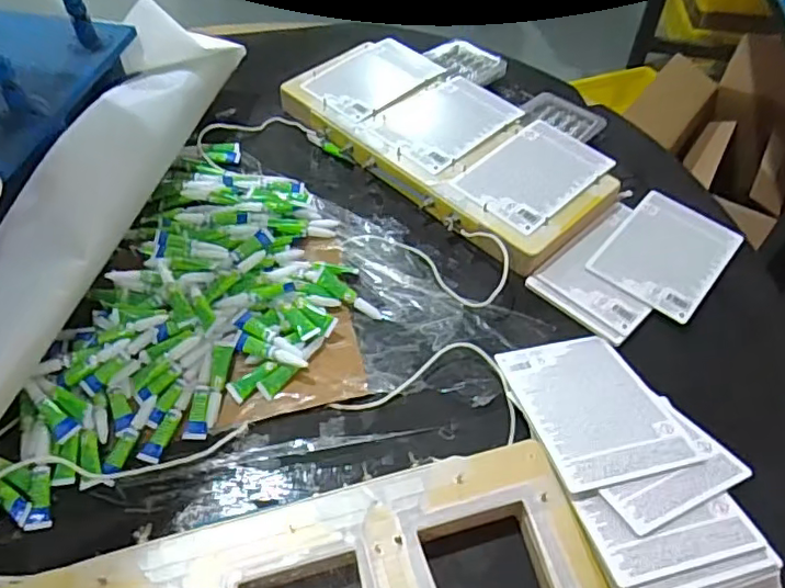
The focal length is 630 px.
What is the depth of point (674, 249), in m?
0.69
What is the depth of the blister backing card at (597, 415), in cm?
55.3
